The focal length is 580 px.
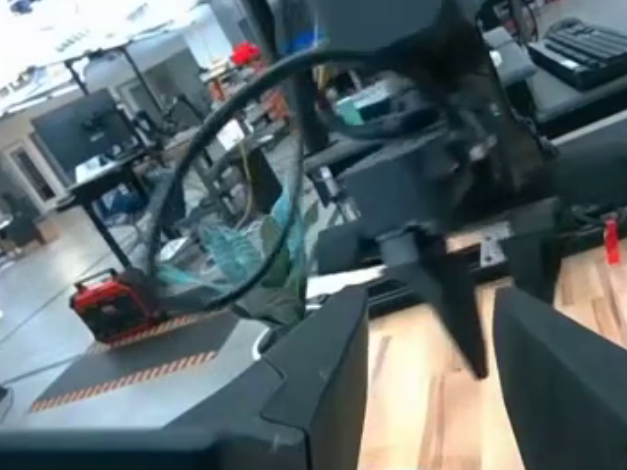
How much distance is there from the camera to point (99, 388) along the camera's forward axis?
11.339 feet

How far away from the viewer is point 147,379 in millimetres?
3225

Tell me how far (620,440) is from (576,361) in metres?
0.01

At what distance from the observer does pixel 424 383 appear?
23.06 inches

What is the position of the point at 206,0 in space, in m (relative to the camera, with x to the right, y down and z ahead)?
(-0.902, -2.000, 4.971)

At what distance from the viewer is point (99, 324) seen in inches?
152.17

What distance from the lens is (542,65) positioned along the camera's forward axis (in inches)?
44.00

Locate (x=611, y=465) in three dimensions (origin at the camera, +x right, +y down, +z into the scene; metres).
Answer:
(0.033, 0.025, 0.061)

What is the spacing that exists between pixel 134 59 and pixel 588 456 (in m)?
5.33

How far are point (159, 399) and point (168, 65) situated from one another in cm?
308.3

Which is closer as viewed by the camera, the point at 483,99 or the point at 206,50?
the point at 483,99

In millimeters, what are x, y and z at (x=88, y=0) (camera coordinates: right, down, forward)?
(-1823, -1918, 4858)

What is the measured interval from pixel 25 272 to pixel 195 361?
2902mm

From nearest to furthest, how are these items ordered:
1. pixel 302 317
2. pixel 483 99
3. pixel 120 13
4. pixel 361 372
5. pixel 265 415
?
pixel 265 415 → pixel 361 372 → pixel 483 99 → pixel 302 317 → pixel 120 13

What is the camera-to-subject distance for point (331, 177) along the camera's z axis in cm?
109.2

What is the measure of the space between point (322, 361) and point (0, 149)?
5688 millimetres

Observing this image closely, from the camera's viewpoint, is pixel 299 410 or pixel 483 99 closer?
pixel 299 410

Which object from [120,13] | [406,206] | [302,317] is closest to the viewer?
[406,206]

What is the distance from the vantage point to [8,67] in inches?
192.73

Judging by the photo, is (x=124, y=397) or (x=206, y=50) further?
(x=206, y=50)

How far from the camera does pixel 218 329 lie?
332.5 cm

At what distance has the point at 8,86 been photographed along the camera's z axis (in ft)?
16.23
